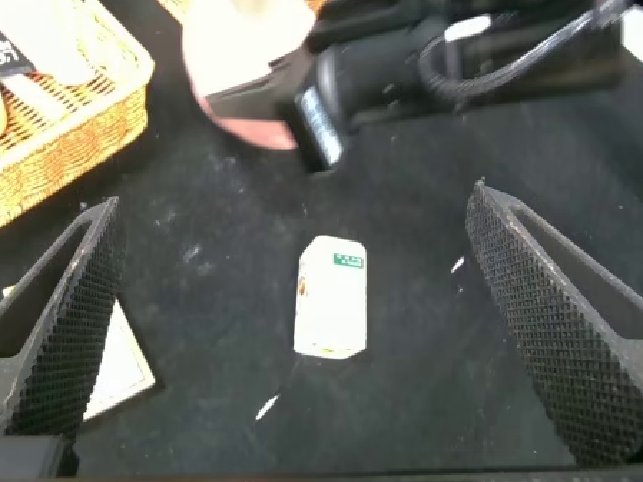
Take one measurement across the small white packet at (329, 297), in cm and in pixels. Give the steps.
Actual span ≈ 5.0 cm
Opposite edges: (297, 297), (365, 297)
Span in the image = 365 − 297 = 68 px
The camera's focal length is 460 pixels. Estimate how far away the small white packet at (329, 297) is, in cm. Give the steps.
Depth = focal length × actual span / span in the image = 460 × 5.0 / 68 = 33.8 cm
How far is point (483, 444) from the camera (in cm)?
34.2
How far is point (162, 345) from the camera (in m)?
0.320
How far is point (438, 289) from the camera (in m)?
0.396
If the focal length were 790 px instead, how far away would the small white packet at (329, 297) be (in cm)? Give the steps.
Depth = focal length × actual span / span in the image = 790 × 5.0 / 68 = 58.1 cm
